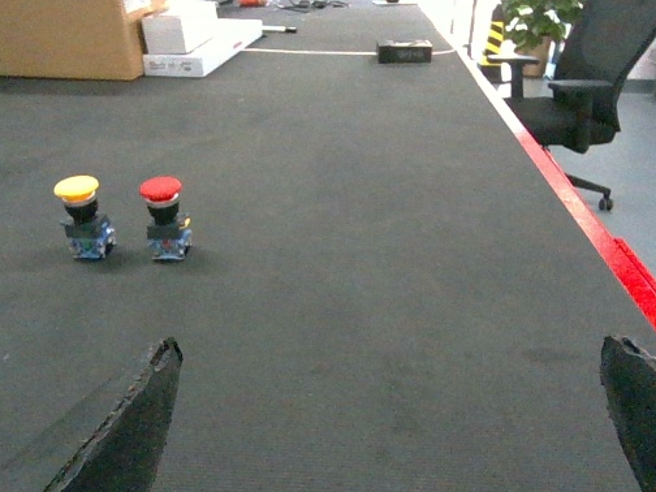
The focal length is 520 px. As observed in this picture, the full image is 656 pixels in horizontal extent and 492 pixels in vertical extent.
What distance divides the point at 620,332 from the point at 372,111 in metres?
0.648

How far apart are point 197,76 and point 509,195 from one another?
0.787 meters

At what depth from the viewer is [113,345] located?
424 millimetres

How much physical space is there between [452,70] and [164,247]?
0.944 metres

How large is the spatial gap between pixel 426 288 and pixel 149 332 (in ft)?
0.816

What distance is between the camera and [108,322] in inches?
17.66

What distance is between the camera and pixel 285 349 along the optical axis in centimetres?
41.9

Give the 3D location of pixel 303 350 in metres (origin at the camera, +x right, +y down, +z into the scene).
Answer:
(-0.019, 0.083, 0.417)

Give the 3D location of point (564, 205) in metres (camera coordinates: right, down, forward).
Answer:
(0.298, -0.052, 0.651)

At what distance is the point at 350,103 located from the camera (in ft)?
3.317

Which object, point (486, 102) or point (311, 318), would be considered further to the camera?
point (486, 102)

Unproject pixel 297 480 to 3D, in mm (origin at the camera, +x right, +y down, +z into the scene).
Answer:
(-19, 144, 321)

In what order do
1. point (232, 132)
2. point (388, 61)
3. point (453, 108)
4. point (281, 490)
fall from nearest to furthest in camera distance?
point (281, 490) < point (232, 132) < point (453, 108) < point (388, 61)

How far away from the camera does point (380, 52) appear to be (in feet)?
4.257

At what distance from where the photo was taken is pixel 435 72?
1.231 meters

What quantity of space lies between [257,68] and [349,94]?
30.2 cm

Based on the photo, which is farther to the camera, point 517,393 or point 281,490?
point 517,393

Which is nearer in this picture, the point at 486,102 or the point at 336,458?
the point at 336,458

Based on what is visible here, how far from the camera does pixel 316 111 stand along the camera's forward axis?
3.182 feet

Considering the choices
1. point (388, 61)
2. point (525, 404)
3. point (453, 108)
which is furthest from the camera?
point (388, 61)

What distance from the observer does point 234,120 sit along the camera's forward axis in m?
0.923

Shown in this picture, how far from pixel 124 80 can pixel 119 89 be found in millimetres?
63

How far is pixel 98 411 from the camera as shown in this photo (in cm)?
7.8
